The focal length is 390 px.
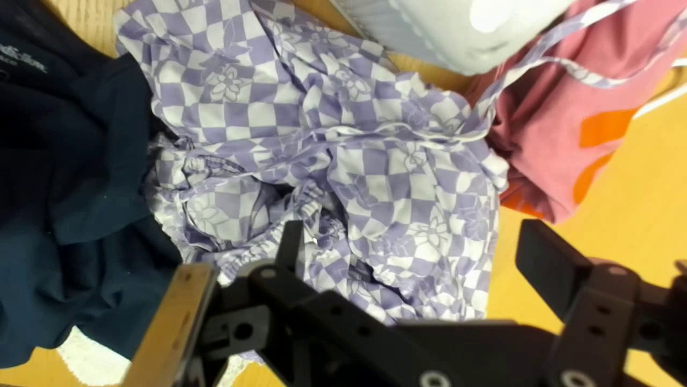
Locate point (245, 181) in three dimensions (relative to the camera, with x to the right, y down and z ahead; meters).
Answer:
(-0.059, -0.008, 0.236)

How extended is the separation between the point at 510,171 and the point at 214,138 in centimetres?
19.6

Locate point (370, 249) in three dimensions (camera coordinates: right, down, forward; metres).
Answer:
(0.016, 0.034, 0.243)

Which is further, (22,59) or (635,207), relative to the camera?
(635,207)

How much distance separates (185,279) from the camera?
0.11 metres

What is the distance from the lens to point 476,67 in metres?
0.13

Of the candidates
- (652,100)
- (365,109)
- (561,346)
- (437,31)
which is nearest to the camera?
(561,346)

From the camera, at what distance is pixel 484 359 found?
0.271 feet

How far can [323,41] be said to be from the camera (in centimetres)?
23.2

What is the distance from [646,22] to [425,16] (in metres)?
0.18

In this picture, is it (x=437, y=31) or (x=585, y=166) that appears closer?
(x=437, y=31)

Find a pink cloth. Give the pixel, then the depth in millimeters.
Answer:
(563, 134), 233 millimeters

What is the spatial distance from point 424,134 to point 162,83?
0.523 ft

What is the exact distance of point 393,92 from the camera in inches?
8.91

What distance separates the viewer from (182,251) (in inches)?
9.78

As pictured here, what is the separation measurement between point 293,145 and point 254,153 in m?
0.02

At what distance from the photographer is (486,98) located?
9.30 inches

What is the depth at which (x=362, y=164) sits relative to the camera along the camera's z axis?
21.7 cm
